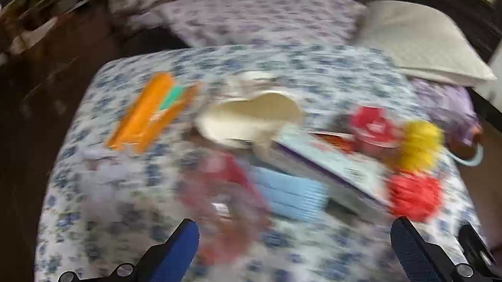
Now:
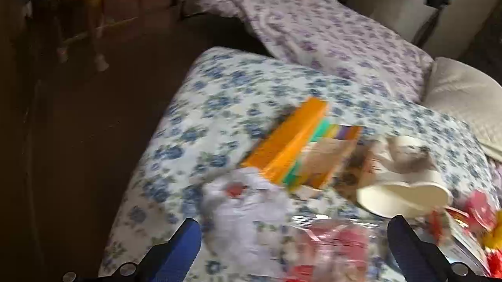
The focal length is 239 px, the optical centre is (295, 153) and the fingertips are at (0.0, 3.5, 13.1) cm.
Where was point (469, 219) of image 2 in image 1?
[356, 140]
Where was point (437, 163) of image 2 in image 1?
[317, 93]
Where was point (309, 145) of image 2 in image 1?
[159, 113]
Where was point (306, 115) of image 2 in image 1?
[147, 89]
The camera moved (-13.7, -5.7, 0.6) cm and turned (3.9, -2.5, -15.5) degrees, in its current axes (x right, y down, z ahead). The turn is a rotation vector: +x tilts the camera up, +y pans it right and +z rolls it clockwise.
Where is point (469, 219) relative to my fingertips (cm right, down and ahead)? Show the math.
Match in image 1: (356, 140)
Lens distortion: too large to triangulate
Depth ≈ 22.0 cm
Right of the camera ≈ 20.7 cm
Down from the camera ≈ 7.9 cm
From the fingertips = (right, down, depth) − fingertips = (20.7, 7.9, 22.0) − (0.0, 3.5, 13.1) = (20.7, 4.4, 8.9) cm
Between the fingers? no
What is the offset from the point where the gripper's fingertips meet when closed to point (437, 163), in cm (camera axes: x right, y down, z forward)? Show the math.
Match in image 1: (317, 93)
Lens distortion: too large to triangulate
Depth ≈ 28.6 cm
Right of the camera ≈ 19.6 cm
Down from the camera ≈ 1.4 cm
From the fingertips = (right, down, depth) − fingertips = (19.6, 1.4, 28.6) − (0.0, 3.5, 13.1) = (19.6, -2.1, 15.5) cm
Between the fingers? no
